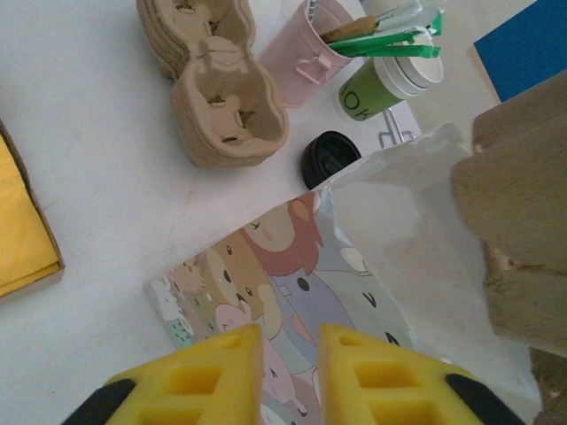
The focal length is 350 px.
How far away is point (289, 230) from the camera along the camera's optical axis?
0.125 meters

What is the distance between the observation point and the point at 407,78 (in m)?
0.453

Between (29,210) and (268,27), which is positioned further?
(268,27)

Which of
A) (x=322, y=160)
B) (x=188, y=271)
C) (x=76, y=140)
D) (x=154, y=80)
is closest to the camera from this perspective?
(x=188, y=271)

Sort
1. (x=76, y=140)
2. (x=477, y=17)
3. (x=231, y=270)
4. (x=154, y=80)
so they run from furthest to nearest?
(x=477, y=17), (x=154, y=80), (x=76, y=140), (x=231, y=270)

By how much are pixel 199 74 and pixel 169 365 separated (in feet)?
1.031

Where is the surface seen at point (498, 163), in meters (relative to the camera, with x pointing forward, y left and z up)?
(0.088, -0.055, 0.012)

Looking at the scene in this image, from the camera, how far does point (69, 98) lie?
32.7cm

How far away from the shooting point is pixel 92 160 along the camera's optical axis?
1.060ft

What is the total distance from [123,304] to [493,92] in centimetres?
69.8

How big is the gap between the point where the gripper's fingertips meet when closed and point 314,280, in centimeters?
3.6

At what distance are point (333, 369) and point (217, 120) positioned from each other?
0.335m

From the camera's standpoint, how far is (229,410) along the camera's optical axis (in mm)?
55

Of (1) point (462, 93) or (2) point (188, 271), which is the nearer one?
(2) point (188, 271)

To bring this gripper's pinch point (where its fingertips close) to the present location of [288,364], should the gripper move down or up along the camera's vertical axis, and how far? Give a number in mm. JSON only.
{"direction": "down", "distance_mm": 38}

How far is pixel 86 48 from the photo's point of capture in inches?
13.80

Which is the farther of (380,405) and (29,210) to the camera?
(29,210)

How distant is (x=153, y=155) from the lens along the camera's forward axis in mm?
359

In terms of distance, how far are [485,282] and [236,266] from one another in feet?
0.340

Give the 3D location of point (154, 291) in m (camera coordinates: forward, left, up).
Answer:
(0.296, 0.110, -0.068)

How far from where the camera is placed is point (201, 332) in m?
0.245

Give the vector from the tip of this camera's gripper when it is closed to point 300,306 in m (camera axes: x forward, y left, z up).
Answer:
(0.047, -0.005, -0.003)

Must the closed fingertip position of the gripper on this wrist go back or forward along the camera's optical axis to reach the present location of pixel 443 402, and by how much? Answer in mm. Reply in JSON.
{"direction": "back", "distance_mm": 38}

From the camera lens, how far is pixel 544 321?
96 mm

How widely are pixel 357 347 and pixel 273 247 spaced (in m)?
0.066

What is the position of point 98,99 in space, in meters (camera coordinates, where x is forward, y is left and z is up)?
(0.343, 0.184, 0.112)
